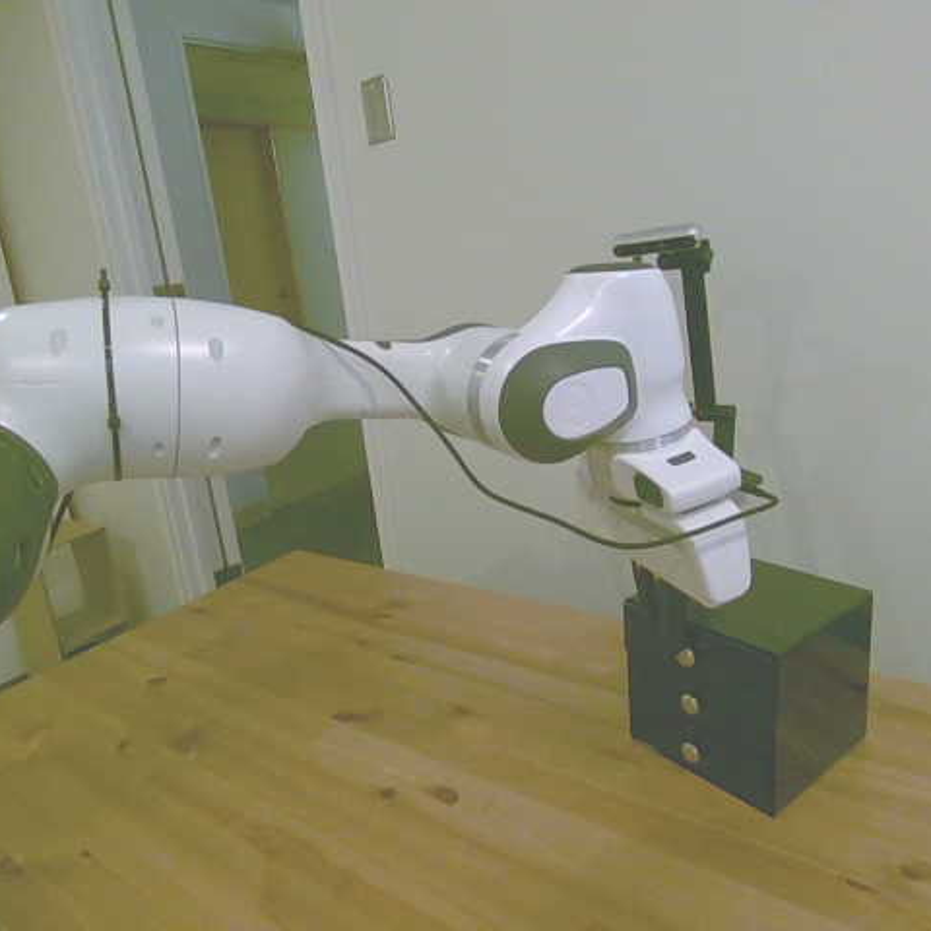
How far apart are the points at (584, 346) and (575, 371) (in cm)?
2.4
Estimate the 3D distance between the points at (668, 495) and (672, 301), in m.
0.142
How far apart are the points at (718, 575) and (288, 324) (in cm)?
34.8
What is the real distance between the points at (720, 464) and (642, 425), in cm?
6.1
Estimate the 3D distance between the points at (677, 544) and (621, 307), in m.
0.184
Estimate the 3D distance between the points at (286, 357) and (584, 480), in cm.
35.1
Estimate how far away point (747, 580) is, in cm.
55.8
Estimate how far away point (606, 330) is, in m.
0.540
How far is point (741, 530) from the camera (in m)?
0.551
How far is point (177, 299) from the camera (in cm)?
43.8
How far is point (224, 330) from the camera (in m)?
0.430
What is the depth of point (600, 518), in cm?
69.8
